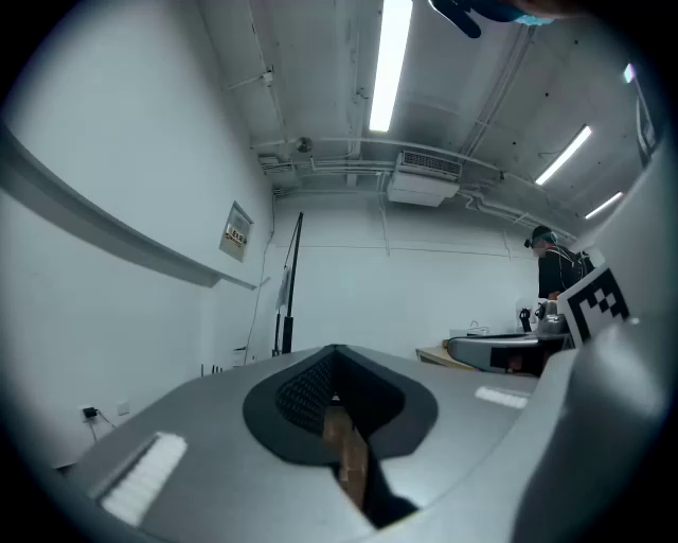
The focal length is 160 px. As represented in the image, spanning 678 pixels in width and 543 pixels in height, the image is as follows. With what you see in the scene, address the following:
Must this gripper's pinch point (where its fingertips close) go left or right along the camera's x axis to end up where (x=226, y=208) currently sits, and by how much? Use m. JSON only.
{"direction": "left", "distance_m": 1.057}

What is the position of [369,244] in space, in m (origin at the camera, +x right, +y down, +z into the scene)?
(0.503, -0.372, 2.268)

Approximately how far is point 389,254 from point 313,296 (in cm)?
122.8

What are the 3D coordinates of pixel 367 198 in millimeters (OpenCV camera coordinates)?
(537, -1175, 2478)

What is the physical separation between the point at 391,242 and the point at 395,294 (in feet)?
2.515

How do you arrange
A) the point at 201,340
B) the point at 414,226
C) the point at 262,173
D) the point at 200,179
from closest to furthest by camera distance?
1. the point at 200,179
2. the point at 201,340
3. the point at 262,173
4. the point at 414,226

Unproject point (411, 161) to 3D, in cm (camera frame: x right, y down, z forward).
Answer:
(96.0, -135.1, 165.6)

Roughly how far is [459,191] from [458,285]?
1.451 m

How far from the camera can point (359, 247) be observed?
7.412 feet

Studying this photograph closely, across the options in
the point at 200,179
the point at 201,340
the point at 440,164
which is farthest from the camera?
the point at 440,164

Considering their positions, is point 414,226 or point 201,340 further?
point 414,226

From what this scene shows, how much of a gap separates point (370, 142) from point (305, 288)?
88.43 inches

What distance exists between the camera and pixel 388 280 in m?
2.123

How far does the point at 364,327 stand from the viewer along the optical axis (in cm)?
196.8

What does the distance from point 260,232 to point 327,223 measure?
3.263 ft

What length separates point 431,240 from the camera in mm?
2273

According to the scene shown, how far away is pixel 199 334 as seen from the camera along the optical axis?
3.839 ft

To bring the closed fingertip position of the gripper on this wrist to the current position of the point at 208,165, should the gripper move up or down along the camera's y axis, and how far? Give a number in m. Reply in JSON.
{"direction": "up", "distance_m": 0.922}

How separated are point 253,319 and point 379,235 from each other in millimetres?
2158

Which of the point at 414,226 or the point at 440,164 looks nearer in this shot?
the point at 440,164

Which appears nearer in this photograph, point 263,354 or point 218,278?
point 218,278

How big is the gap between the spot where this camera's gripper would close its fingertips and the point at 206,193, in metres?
1.569

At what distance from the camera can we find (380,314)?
2003mm

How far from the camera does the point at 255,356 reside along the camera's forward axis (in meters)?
1.859

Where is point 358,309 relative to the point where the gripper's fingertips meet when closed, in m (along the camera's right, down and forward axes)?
(0.306, 0.456, 1.923)

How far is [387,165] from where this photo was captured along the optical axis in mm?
2000

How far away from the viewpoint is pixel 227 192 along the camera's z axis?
1306 millimetres
